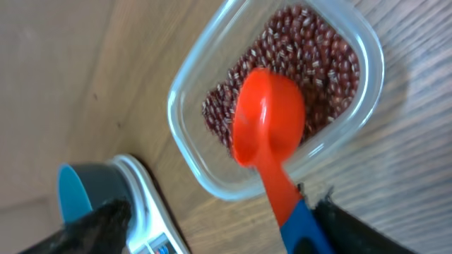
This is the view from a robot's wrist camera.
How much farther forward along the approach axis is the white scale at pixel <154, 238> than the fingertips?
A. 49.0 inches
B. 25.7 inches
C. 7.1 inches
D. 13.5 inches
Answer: C. 7.1 inches
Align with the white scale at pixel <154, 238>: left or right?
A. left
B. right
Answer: A. left
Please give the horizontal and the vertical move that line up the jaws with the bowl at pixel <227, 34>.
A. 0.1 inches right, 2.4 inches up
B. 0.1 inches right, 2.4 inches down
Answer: A. 0.1 inches right, 2.4 inches up
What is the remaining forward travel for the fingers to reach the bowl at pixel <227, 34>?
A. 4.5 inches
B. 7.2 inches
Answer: A. 4.5 inches
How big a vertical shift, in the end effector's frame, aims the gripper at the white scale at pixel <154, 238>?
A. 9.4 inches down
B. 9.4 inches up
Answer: A. 9.4 inches down
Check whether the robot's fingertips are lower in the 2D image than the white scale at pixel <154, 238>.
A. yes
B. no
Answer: B. no
